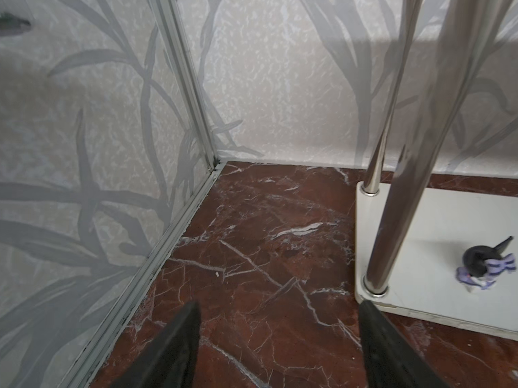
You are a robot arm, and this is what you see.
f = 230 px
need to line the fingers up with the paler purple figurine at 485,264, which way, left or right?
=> Right
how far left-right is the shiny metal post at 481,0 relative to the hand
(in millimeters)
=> Right 87 mm
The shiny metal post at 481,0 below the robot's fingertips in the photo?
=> No
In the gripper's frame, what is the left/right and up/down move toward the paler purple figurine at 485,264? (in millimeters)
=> Right 205 mm; down 82 mm
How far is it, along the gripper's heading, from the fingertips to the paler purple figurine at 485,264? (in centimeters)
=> About 10.6 cm
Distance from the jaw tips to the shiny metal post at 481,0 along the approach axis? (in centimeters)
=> About 5.8 cm
